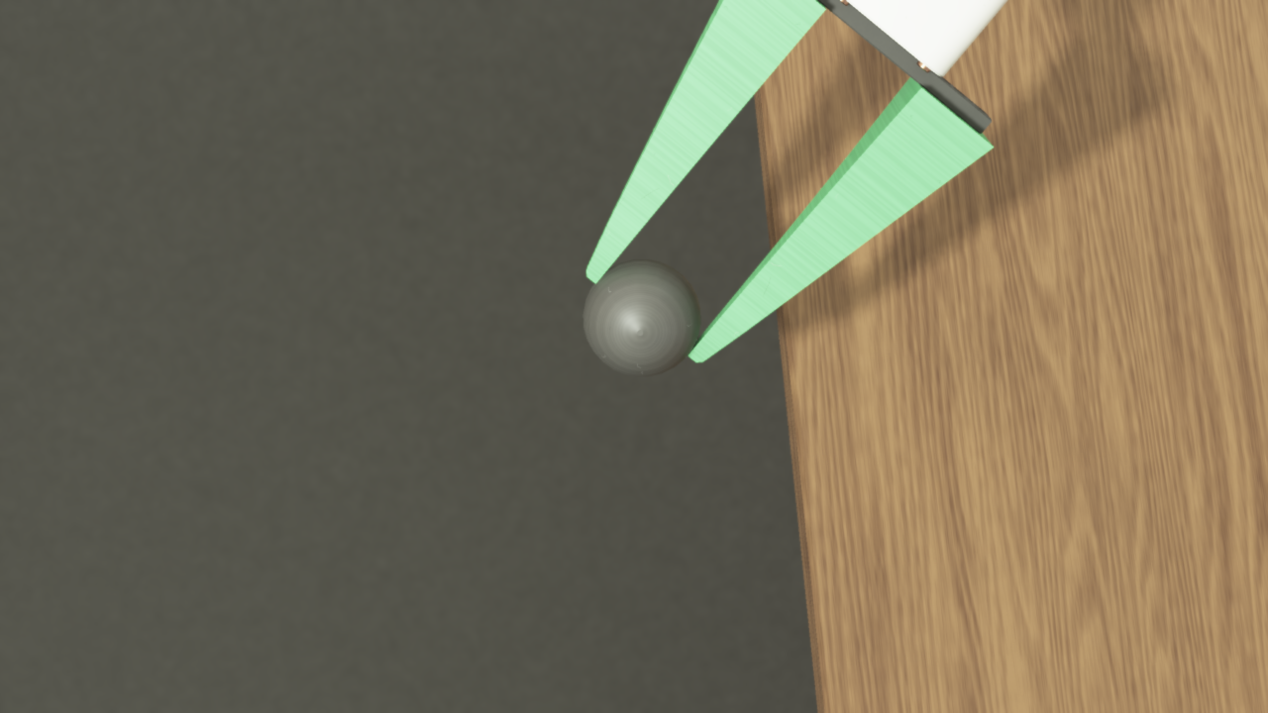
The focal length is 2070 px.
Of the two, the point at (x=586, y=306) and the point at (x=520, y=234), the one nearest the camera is the point at (x=586, y=306).
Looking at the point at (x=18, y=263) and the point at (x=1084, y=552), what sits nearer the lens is the point at (x=1084, y=552).
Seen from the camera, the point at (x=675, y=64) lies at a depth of 1.5 m.
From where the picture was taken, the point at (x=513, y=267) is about 1.5 m away.
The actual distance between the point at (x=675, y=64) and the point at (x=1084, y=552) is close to 0.8 m.
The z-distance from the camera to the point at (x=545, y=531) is 1.4 m.
